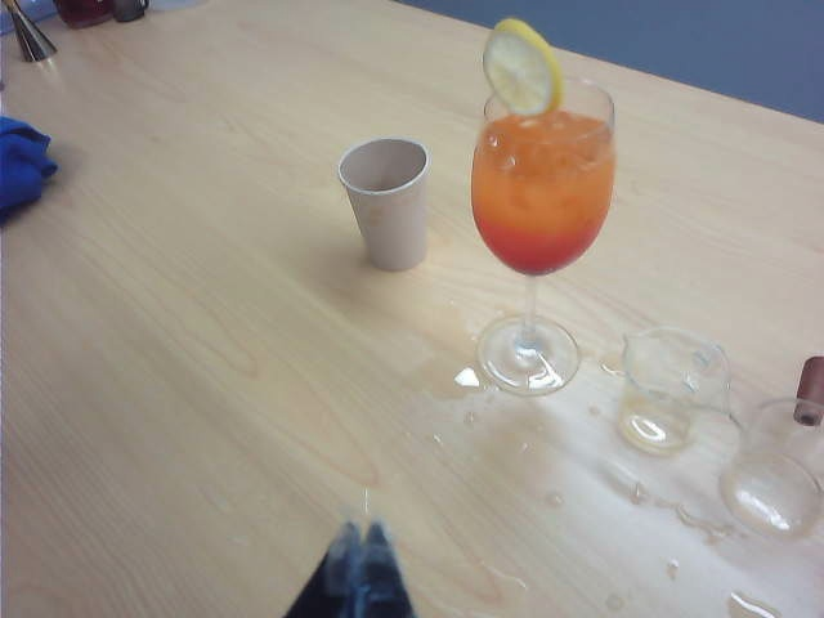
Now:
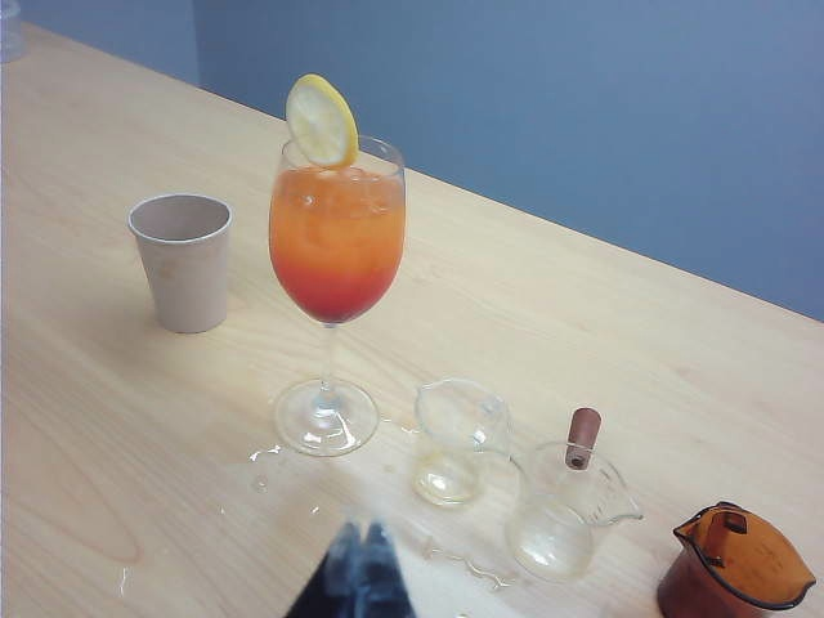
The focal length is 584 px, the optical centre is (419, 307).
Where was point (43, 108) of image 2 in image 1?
[247, 47]
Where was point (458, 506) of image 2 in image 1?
[668, 453]
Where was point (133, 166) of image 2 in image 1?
[331, 100]
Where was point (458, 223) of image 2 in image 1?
[665, 126]
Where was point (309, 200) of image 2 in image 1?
[513, 161]
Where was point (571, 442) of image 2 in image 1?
[800, 398]
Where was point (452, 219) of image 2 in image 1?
[658, 122]
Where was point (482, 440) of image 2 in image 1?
[695, 389]
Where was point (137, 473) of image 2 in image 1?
[366, 404]
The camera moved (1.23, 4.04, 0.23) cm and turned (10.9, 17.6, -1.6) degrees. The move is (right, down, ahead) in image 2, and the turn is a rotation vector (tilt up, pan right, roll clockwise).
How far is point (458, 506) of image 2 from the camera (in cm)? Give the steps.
Match in image 1: (668, 453)
Lens distortion: small
Corrected for the turn = (668, 453) rotated by (-10.9, -17.6, 1.6) degrees = (479, 567)
Disparity in y = 567 - 506 = 61 px
Pixels from centre = 567 - 307 = 260 px
Depth = (focal length * move down - pixels from centre * move ahead) / disparity = (584 * 4.04 - 260 * 0.23) / 61 = (2359.36 - 59.8) / 61 = 2299.56 / 61 = 37.7 cm
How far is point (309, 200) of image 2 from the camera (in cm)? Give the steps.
Match in image 1: (513, 161)
Lens distortion: small
Corrected for the turn = (513, 161) rotated by (-10.9, -17.6, 1.6) degrees = (334, 276)
Disparity in y = 276 - 200 = 76 px
Pixels from centre = 276 - 307 = -31 px
Depth = (focal length * move down - pixels from centre * move ahead) / disparity = (584 * 4.04 - (-31) * 0.23) / 76 = (2359.36 - (-7.13)) / 76 = 2366.49 / 76 = 31.1 cm
